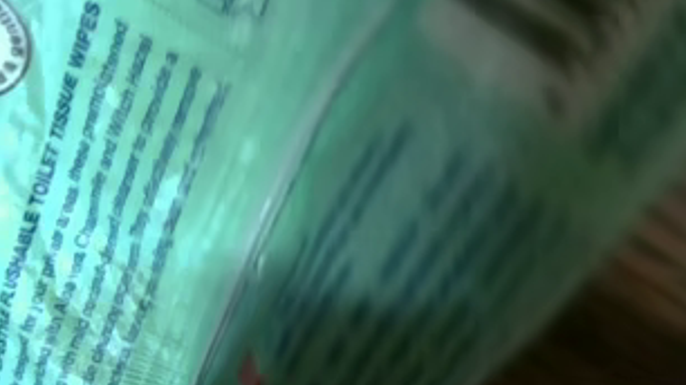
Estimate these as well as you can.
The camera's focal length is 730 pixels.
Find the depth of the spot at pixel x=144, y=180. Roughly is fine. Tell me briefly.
About 9cm from the camera.

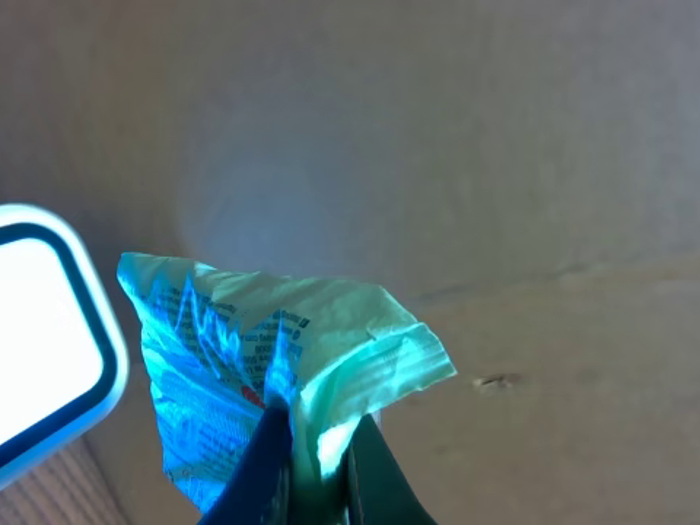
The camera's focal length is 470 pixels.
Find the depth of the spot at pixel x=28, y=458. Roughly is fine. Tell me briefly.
About 16cm from the camera.

